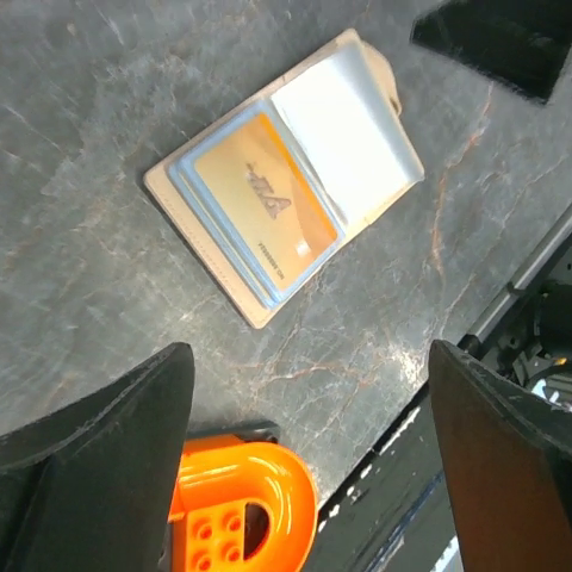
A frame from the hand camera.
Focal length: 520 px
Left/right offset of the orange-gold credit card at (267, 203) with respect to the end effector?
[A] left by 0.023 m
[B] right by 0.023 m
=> A
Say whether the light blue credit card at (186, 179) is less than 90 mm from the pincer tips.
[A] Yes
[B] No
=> B
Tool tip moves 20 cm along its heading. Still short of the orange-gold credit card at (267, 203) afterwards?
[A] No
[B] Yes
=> A
